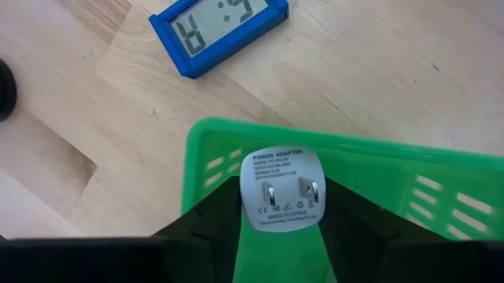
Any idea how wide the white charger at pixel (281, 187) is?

From the image, the width of the white charger at pixel (281, 187) is estimated at 3.0 centimetres.

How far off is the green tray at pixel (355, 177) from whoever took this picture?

The distance from the camera to the green tray at pixel (355, 177) comes out to 13.8 centimetres.

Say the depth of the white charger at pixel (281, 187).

Along the camera's viewing axis, the white charger at pixel (281, 187) is 8.7 centimetres out.

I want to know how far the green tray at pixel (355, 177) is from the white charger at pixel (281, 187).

The white charger at pixel (281, 187) lies at a distance from the green tray at pixel (355, 177) of about 6.8 centimetres.

